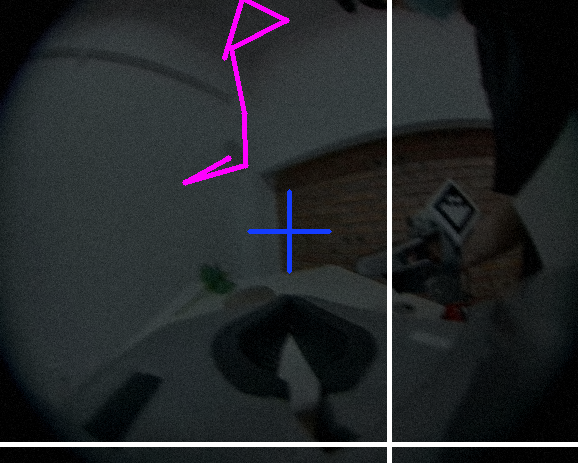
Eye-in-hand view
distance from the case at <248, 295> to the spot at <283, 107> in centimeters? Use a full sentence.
The segment joining the case at <248, 295> and the spot at <283, 107> has a length of 111.9 cm.

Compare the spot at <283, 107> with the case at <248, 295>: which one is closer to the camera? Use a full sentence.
The spot at <283, 107> and the case at <248, 295> differ in depth, and the closer of them is the case at <248, 295>.

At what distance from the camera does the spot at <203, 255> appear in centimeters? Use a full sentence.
The camera's distance to the spot at <203, 255> comes out to 71.6 cm.

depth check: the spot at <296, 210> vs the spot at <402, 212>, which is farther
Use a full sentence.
In this photo, of the spot at <296, 210> and the spot at <402, 212>, the more distant one is the spot at <296, 210>.

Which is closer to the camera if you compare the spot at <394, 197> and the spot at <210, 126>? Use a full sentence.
Looking at the spot at <394, 197> and the spot at <210, 126>, what sits nearer the lens is the spot at <394, 197>.

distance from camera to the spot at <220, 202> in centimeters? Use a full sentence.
The distance between the lens and the spot at <220, 202> is 83.0 cm.

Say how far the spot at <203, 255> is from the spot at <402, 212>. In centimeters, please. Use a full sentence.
The straight-line distance between the spot at <203, 255> and the spot at <402, 212> is 110.9 cm.

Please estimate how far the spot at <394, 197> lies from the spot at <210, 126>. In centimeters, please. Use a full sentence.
The spot at <394, 197> and the spot at <210, 126> are 124.1 cm apart.

